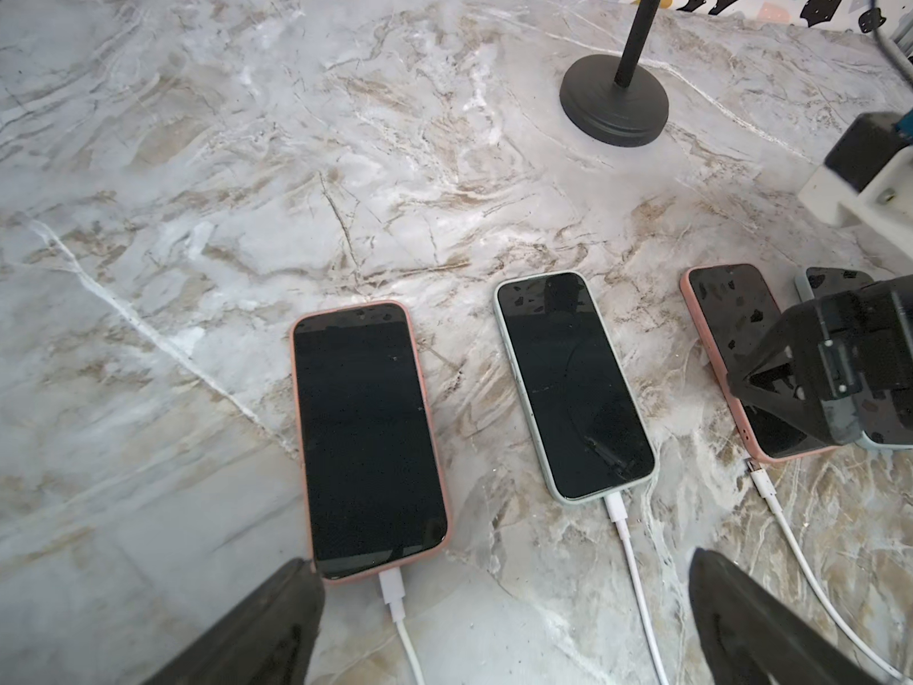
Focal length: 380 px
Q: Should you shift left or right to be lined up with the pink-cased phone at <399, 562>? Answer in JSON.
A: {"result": "left"}
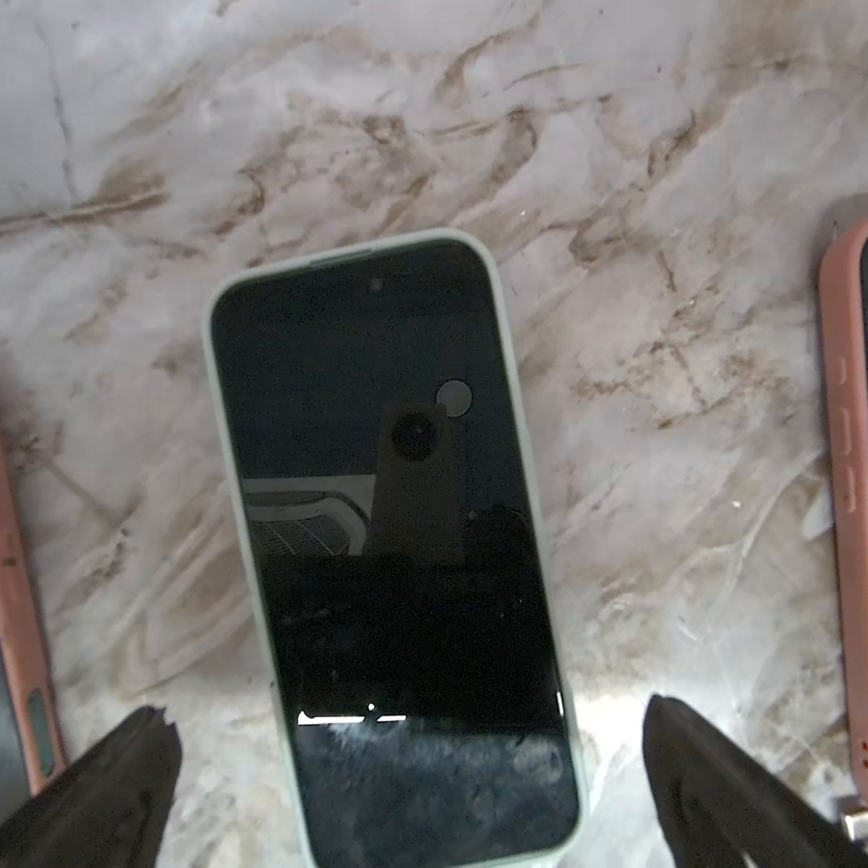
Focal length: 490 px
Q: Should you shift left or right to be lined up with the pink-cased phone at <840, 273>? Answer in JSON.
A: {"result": "right"}
